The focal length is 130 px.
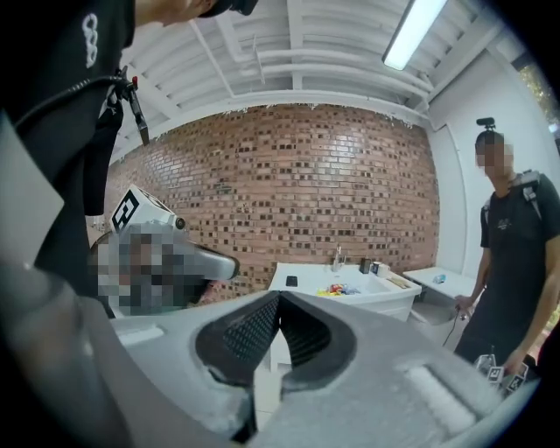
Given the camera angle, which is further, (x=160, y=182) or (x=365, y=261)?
(x=160, y=182)

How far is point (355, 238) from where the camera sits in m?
1.11

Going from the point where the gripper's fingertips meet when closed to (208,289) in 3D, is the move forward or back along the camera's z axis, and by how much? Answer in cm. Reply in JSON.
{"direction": "forward", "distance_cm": 5.2}

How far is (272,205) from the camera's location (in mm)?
1170

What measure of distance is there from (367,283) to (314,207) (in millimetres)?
801

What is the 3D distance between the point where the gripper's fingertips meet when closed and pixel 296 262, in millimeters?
1104

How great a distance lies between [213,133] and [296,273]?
1676 millimetres

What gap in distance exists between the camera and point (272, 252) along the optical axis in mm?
1182

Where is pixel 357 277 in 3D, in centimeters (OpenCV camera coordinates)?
(64.5, 44.6, 98.7)

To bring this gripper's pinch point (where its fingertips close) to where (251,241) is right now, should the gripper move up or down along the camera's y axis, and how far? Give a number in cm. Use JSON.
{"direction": "down", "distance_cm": 10.3}

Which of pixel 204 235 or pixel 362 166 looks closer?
pixel 362 166

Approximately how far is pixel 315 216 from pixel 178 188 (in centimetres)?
152.5

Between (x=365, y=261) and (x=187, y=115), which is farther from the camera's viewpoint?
(x=187, y=115)

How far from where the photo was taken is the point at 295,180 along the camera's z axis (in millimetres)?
1146

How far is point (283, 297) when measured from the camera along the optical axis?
0.321 feet

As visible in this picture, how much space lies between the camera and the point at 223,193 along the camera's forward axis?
1.21 m

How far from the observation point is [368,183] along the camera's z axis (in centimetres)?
108.5

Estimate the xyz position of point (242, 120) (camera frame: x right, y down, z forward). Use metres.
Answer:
(-0.412, -1.130, 1.181)

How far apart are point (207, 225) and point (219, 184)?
1.401ft

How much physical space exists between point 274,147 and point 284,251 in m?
0.98

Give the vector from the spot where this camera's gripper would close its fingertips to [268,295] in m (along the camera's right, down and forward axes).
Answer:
(-0.003, 0.004, -0.007)

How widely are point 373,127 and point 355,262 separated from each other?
142.8 centimetres

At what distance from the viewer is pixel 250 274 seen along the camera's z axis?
1208 millimetres

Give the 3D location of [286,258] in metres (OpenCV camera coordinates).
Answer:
(0.049, 0.303, 1.172)

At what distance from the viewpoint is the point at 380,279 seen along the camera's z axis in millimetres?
869
